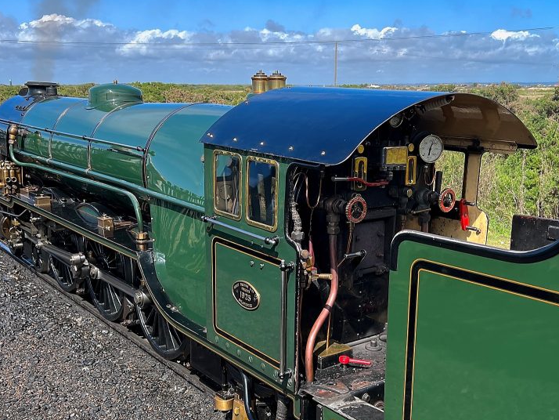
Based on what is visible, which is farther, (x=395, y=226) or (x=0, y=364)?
(x=0, y=364)

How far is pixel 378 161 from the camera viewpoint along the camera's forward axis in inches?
167

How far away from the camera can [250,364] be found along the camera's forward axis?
4.24m

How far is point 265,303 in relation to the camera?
3.97 m

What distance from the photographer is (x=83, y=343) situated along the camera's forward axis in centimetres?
639

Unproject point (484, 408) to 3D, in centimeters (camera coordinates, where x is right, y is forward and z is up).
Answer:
(93, 274, -90)

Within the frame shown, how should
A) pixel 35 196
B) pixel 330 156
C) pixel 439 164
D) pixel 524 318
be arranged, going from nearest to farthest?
pixel 524 318 < pixel 330 156 < pixel 35 196 < pixel 439 164

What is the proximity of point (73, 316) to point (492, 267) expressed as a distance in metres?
5.76

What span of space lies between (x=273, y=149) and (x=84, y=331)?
13.4 feet

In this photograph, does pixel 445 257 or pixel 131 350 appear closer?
pixel 445 257

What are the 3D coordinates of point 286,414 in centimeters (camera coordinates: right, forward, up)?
(5, 416, -142)

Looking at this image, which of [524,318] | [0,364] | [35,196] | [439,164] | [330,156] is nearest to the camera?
[524,318]

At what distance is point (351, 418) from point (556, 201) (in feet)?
29.1

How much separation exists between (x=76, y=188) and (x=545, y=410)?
688 centimetres

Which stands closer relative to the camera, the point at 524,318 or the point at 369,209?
the point at 524,318

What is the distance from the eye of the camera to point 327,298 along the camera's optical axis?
4.19 meters

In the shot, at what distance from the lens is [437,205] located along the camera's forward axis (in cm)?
492

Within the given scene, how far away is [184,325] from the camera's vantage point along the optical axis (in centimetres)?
500

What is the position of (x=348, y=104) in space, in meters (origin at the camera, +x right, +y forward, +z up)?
(0.43, 3.78, 0.66)

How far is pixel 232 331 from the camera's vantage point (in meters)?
4.38

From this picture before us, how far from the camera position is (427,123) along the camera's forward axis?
15.2ft

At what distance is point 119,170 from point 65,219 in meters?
1.18

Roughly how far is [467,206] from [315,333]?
185cm
